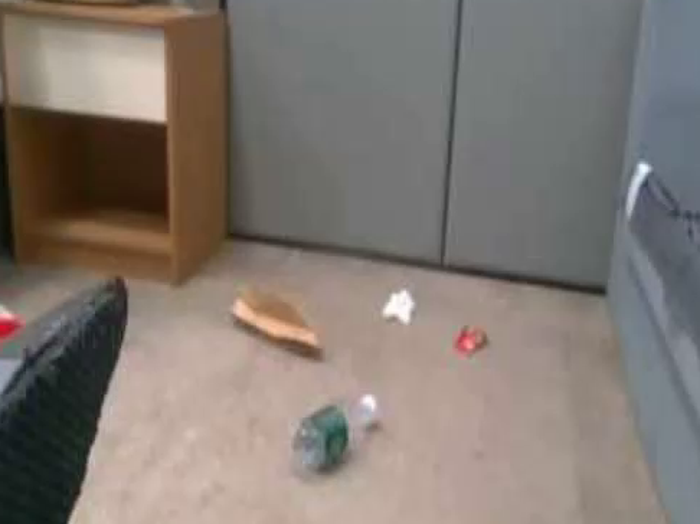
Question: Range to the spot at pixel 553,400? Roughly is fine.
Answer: 1.21m.

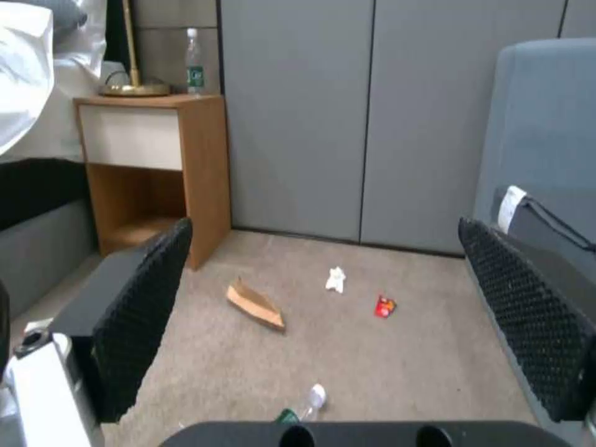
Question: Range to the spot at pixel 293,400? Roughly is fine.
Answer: 0.63m.

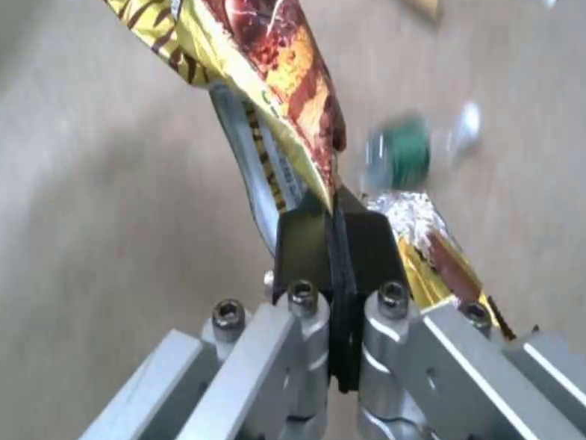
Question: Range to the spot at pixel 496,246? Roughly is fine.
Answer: 0.39m.

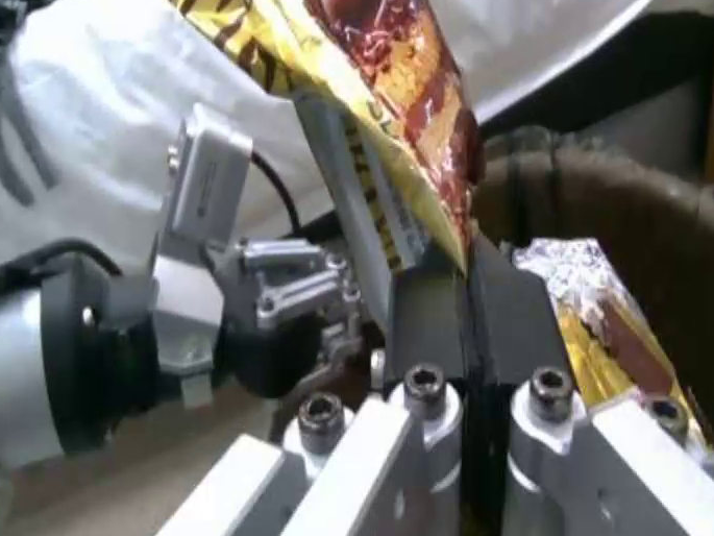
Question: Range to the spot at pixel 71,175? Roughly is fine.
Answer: 0.61m.

